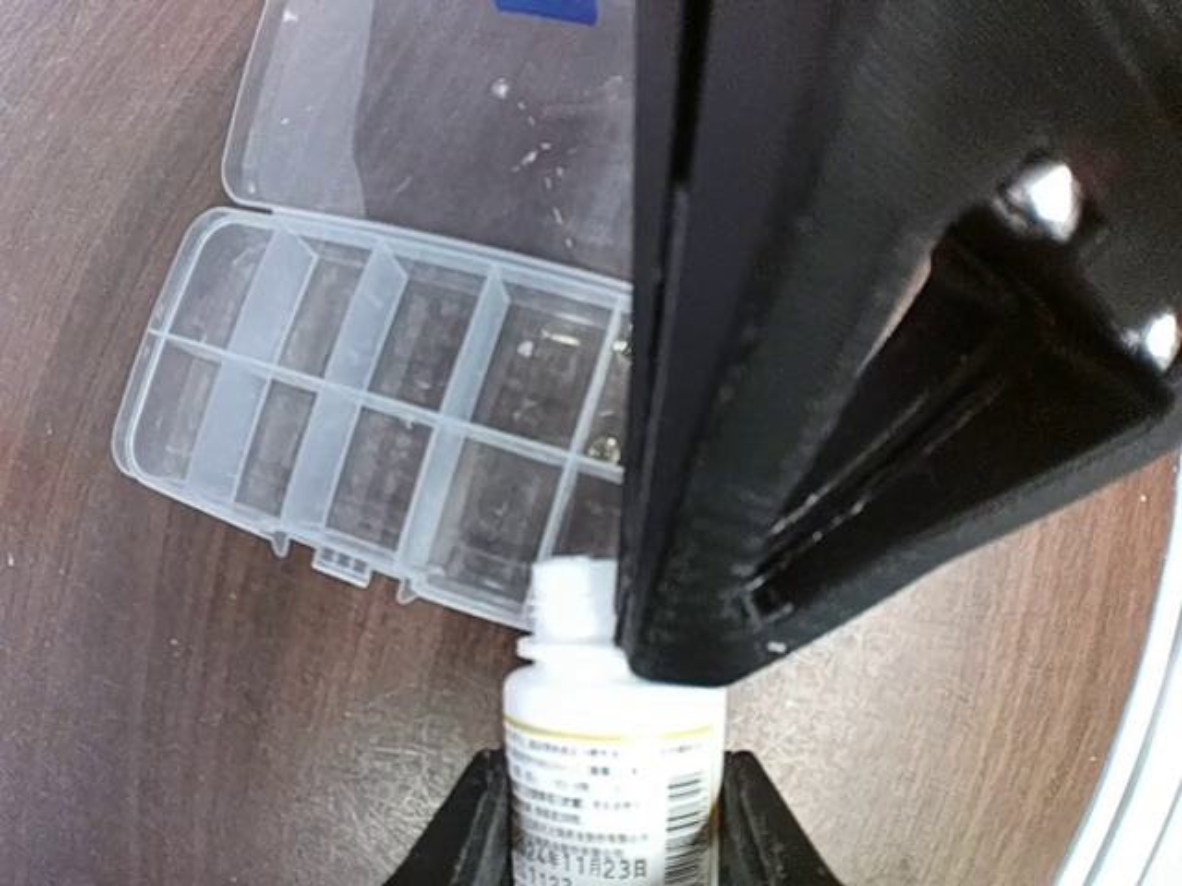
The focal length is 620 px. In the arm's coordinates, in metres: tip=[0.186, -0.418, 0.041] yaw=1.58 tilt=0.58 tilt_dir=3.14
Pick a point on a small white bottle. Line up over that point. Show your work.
Small white bottle: at (614, 752)
Going straight down, the gripper lands at: (614, 784)
Gap right in the picture ≈ -0.001 m
Gap up in the picture ≈ 0.013 m
Picture right, in the arm's axes = (cos(yaw), sin(yaw)) = (cos(1.58), sin(1.58)) = (-0.009, 1.000)
Picture up, in the arm's axes = (-sin(yaw), cos(yaw)) = (-1.000, -0.009)
Move = gap right * picture right + gap up * picture up = -0.001 * (-0.009, 1.000) + 0.013 * (-1.000, -0.009) = (-0.013, -0.001) m
New position = tip + move = (0.186, -0.418) + (-0.013, -0.001) = (0.173, -0.419) m
Length of the move = sqrt((-0.013)^2 + (-0.001)^2) = 0.013 m
Already lined up (within 0.02 m)? 0.013 < 0.02, so yes
